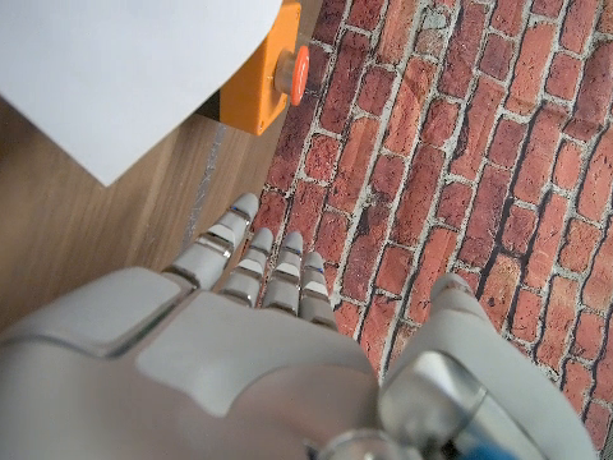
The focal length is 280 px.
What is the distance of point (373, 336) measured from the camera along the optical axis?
0.569m

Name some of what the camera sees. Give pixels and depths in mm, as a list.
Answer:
- orange box [258, 88]: 201 mm

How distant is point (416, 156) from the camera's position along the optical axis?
56.0 centimetres

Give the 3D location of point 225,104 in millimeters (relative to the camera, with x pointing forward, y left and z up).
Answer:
(215, 59, 85)

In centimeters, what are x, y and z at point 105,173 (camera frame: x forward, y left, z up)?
(9.9, 6.7, 1.7)

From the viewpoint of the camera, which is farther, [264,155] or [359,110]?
[359,110]

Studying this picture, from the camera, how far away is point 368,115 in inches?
22.28

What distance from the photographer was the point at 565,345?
1.763 ft

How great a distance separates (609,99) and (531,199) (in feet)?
0.759

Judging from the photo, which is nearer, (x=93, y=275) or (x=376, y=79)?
(x=93, y=275)

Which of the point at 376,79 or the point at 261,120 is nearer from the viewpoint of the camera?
the point at 261,120

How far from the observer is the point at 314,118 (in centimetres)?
57.0

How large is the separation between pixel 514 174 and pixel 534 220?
3.70 inches

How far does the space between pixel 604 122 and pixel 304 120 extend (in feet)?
1.926

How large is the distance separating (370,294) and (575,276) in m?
0.413

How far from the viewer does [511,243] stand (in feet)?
1.777

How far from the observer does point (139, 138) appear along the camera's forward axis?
0.104 meters

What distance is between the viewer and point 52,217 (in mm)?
149
